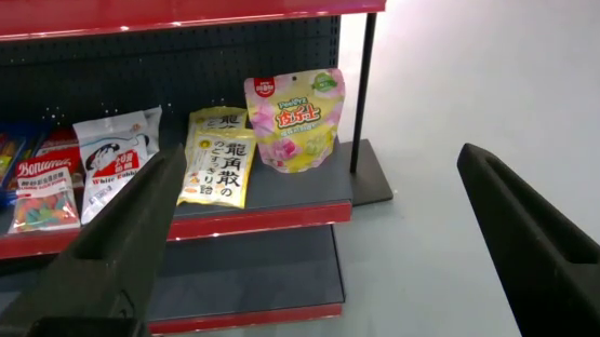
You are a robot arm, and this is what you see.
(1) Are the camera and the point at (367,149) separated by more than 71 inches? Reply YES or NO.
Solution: NO
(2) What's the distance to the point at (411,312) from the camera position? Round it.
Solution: About 103 centimeters from the camera.
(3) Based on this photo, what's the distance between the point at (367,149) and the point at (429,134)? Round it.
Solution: Roughly 29 centimeters in a straight line.
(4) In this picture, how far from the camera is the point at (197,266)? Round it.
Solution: The camera is 102 centimeters from the point at (197,266).
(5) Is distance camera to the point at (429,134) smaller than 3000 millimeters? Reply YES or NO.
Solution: YES
